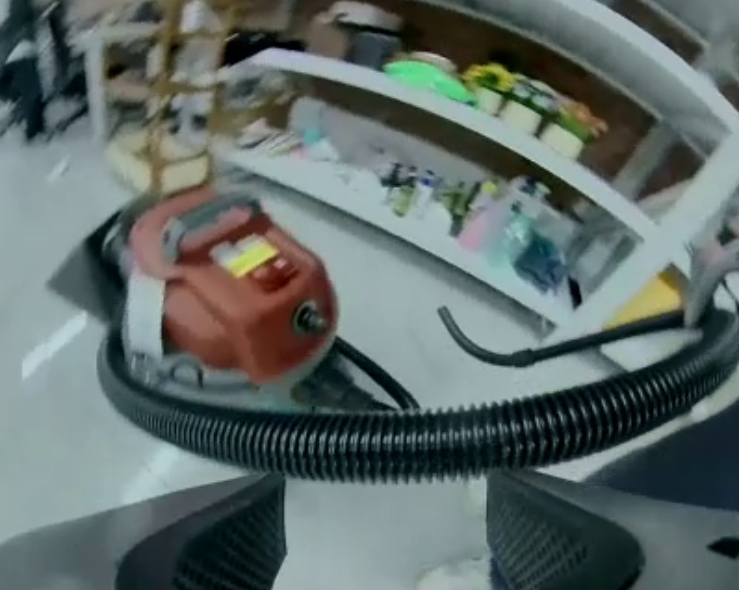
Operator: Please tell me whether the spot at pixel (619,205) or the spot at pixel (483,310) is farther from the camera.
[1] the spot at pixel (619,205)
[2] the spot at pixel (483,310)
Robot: 2
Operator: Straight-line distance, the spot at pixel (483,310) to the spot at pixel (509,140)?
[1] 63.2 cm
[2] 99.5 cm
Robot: 1
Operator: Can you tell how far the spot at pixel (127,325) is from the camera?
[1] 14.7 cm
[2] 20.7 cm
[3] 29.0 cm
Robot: 3
